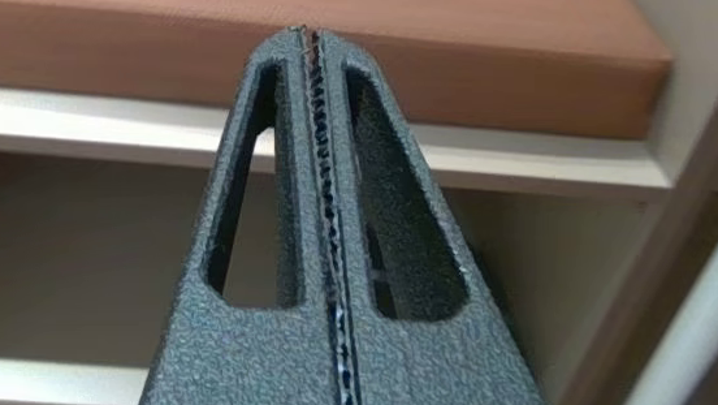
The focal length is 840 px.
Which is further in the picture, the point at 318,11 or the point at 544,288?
the point at 544,288

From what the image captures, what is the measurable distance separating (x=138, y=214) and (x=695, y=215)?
632mm

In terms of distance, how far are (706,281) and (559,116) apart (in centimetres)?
17.0

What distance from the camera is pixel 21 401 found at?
2.762ft

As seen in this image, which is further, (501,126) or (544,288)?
(544,288)

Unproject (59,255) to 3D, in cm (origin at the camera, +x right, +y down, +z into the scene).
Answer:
(-35.8, 6.5, 97.8)

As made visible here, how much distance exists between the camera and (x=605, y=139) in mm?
754

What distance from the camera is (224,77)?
0.666 m

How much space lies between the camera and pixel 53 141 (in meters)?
0.628

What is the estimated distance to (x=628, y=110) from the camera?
0.738 meters

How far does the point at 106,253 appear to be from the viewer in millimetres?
995

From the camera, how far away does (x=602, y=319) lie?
2.716 ft

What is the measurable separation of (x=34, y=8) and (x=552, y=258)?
58.2 centimetres

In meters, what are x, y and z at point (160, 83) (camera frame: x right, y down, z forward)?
(-0.161, -0.096, 0.663)

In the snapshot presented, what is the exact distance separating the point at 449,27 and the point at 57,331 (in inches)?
21.26

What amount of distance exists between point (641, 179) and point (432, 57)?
201mm

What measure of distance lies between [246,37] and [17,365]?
463 mm

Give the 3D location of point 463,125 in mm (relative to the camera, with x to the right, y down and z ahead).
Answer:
(85, -66, 726)

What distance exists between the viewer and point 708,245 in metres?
0.776

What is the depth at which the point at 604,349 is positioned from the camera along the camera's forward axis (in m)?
0.854
